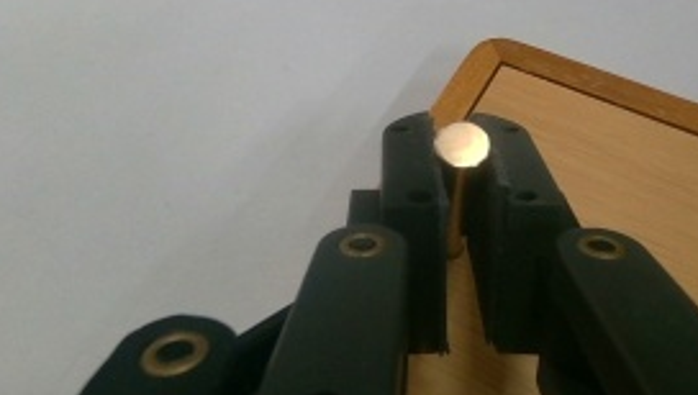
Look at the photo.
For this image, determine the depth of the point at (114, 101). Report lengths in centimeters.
14.7cm

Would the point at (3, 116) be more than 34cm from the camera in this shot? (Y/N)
N

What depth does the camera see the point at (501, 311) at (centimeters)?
7.8cm

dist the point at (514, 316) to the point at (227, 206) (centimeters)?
8.2cm

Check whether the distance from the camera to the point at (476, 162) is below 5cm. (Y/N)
N

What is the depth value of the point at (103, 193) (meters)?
0.137m

